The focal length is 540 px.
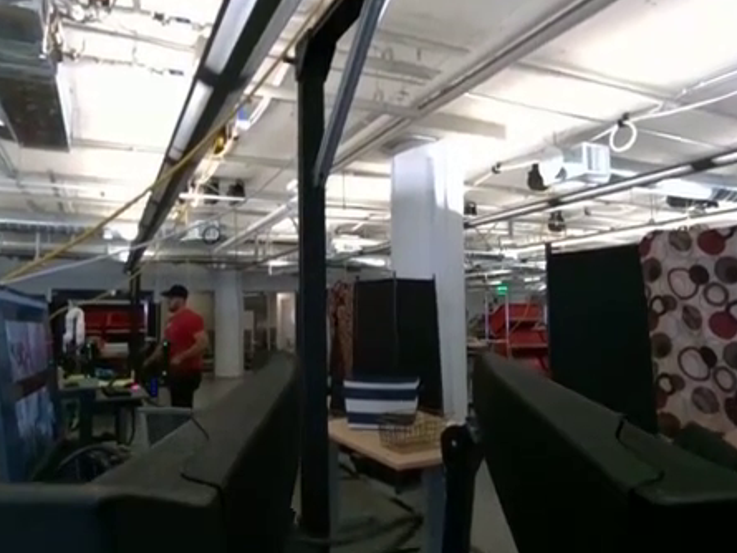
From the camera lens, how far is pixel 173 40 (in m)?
2.939

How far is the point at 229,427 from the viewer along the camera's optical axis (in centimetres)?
7.1

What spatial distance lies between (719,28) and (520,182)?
2.332 meters

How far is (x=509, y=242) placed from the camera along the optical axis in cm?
607.4

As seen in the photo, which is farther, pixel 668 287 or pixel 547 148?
pixel 547 148

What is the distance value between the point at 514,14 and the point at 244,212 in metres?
3.484

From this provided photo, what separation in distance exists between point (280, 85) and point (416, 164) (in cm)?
160.2

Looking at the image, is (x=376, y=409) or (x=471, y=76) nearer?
(x=376, y=409)

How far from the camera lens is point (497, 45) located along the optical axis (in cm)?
322.4

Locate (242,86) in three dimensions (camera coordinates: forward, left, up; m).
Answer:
(2.025, 0.483, 0.723)

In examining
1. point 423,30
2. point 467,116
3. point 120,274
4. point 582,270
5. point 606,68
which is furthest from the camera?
point 120,274

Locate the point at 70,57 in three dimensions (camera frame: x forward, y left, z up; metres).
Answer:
(2.868, 1.649, 1.213)

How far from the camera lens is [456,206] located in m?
4.747

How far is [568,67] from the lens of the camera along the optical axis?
380.6cm

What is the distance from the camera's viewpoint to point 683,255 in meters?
2.147

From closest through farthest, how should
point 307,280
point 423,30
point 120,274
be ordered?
1. point 307,280
2. point 423,30
3. point 120,274

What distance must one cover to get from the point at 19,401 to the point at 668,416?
2.128 meters

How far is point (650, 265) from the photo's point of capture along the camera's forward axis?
2.284 m

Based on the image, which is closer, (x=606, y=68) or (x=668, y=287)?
(x=668, y=287)

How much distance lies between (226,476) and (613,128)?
5.194m

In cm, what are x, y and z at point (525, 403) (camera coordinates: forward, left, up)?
(8.3, -2.4, -1.9)

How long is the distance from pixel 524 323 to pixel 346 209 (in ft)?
7.539

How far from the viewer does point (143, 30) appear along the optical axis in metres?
2.869
